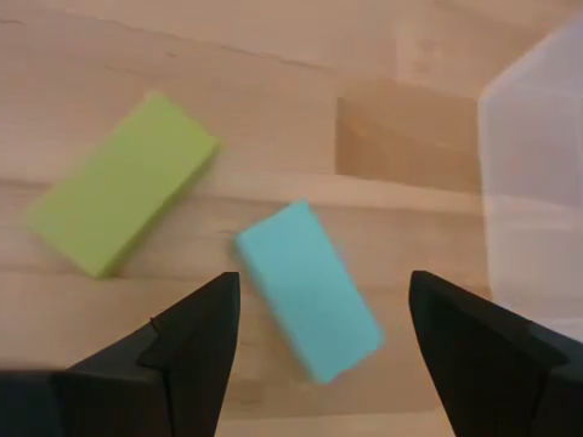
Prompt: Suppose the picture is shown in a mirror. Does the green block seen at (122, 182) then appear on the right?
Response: yes

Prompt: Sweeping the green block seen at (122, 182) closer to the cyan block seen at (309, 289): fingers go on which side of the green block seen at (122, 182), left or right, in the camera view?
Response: left

